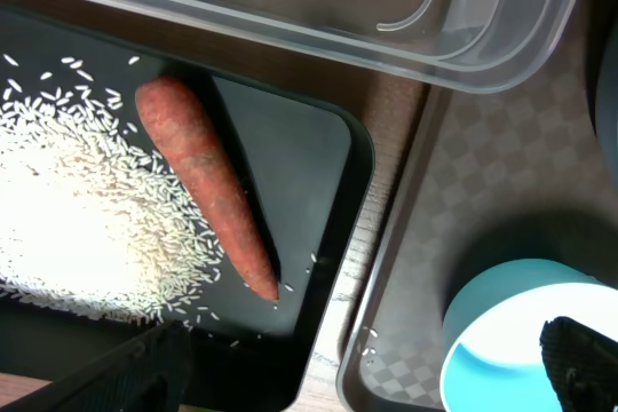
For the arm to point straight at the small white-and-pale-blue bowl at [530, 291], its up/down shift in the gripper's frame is 44 mm down.
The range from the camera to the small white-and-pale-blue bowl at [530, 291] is 181 mm.
